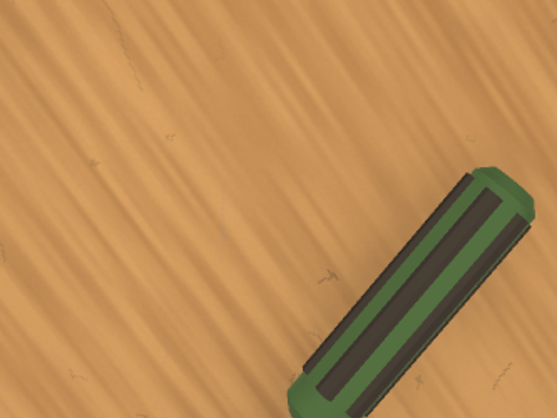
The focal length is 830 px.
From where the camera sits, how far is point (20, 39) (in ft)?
0.658

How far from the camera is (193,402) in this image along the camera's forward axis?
206 millimetres

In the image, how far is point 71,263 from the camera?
20.5cm

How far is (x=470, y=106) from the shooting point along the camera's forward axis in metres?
0.193

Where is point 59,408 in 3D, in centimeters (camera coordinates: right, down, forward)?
(-5.4, 5.0, 20.9)

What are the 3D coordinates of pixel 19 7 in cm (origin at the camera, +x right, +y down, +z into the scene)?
(-5.9, -4.6, 20.0)

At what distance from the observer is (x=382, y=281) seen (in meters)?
0.186

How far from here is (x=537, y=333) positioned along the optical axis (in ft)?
0.647

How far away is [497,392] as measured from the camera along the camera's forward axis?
0.655ft

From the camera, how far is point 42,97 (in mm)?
202

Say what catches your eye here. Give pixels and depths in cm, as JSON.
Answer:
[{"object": "screwdriver", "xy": [395, 320], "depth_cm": 18.1}]
